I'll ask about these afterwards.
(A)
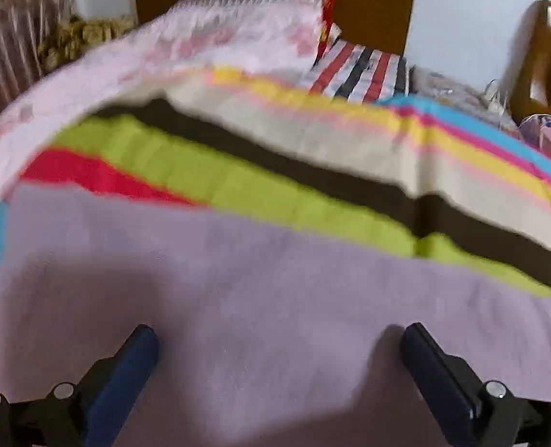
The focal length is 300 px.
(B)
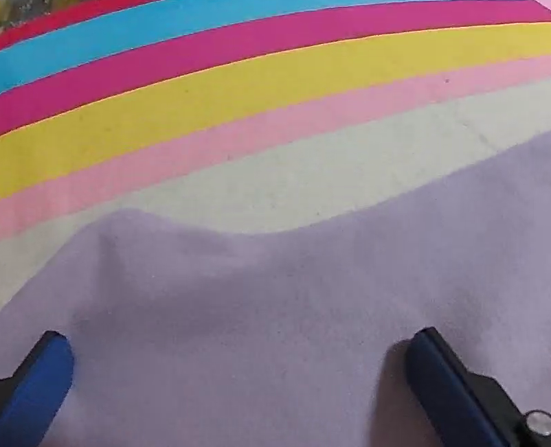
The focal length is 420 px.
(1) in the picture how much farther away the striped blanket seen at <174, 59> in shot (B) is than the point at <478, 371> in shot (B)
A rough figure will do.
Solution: 10 centimeters
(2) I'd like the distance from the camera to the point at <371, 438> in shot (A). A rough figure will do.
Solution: 8 centimeters
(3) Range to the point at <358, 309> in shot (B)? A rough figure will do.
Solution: 12 centimeters
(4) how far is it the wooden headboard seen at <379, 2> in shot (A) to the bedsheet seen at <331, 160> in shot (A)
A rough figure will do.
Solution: 130 centimeters
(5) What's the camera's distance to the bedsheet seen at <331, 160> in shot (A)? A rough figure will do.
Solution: 21 centimeters
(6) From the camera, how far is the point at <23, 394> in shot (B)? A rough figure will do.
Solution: 8 centimeters
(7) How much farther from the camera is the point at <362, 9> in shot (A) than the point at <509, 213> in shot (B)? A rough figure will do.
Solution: 89 centimeters
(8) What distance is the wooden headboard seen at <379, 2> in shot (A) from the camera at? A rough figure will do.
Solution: 99 centimeters
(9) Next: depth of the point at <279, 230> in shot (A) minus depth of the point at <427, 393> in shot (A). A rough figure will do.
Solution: 6 centimeters
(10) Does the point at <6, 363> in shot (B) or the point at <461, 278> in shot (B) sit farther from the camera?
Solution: the point at <461, 278> in shot (B)
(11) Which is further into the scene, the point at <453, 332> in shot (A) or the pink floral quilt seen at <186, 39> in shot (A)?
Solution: the pink floral quilt seen at <186, 39> in shot (A)
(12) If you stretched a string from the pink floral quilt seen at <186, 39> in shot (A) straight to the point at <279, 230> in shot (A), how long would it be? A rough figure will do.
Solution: 105 centimeters
